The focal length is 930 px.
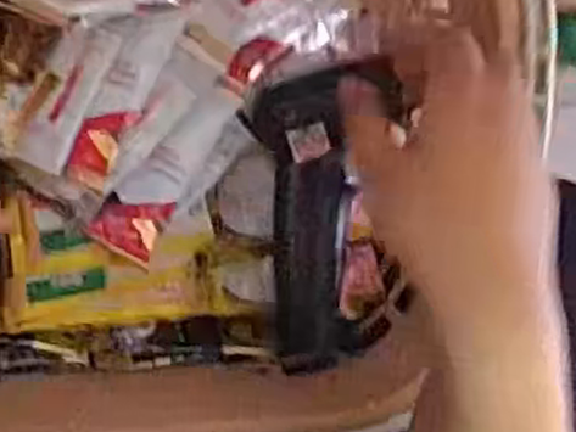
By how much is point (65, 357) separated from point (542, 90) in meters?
0.284

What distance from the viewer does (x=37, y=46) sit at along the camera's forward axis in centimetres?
48.6

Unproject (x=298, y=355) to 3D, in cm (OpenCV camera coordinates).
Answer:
(0.6, 8.1, 54.4)

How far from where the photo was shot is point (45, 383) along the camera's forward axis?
51.8 cm

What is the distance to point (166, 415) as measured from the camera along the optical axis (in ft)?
1.678

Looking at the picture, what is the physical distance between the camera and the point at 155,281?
527 millimetres

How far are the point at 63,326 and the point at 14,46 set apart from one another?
156mm

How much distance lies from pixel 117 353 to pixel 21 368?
57mm

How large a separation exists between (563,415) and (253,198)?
0.218 metres

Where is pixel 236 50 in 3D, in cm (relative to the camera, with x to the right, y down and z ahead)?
(-2.8, -8.5, 49.4)

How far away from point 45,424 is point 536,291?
0.264 m

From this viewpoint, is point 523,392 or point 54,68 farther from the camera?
point 54,68

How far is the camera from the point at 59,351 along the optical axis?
519 millimetres

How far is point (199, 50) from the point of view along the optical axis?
1.617 feet

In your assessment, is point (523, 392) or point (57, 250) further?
point (57, 250)

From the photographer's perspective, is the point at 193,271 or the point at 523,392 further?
the point at 193,271

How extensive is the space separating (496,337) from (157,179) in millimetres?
197

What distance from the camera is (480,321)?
0.394 m

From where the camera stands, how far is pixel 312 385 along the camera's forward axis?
52.9 centimetres

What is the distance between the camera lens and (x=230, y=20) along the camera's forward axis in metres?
0.494

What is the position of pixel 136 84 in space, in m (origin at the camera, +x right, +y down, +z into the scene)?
(-0.080, -0.069, 0.491)
